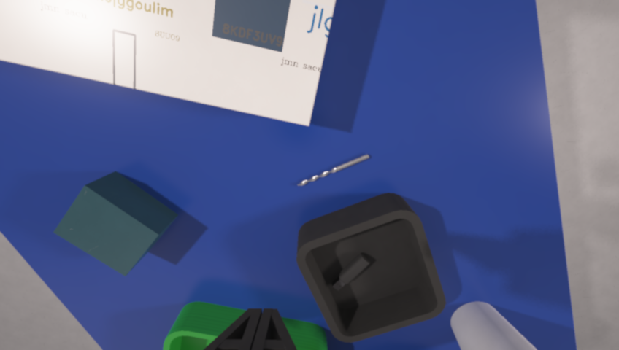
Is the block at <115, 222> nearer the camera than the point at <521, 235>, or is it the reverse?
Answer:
Pretty sure it's the block at <115, 222>.
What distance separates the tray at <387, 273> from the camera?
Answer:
It's 27.6 centimetres away.
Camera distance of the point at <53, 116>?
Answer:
About 22.8 centimetres from the camera.
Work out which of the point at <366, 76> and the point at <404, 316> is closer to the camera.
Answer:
The point at <366, 76> is nearer.
